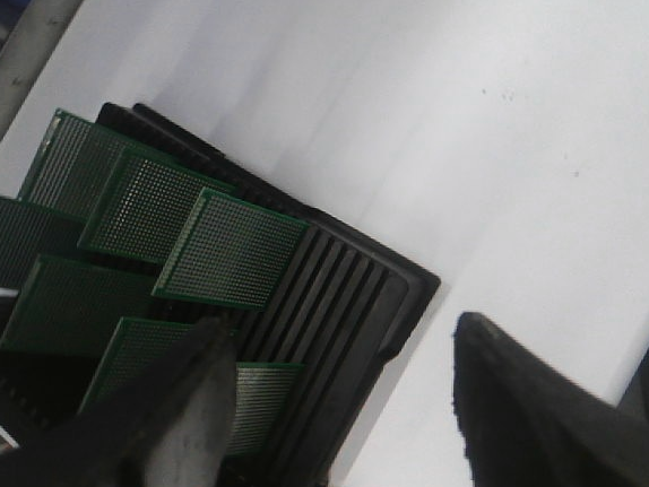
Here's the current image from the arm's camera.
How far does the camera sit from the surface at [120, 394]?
0.088 m.

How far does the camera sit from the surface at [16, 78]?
0.458 m.

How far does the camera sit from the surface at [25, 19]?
0.439 m.

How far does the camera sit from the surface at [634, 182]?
0.298 m.

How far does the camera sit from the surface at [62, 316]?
0.334 m.

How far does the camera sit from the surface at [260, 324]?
0.332 m.

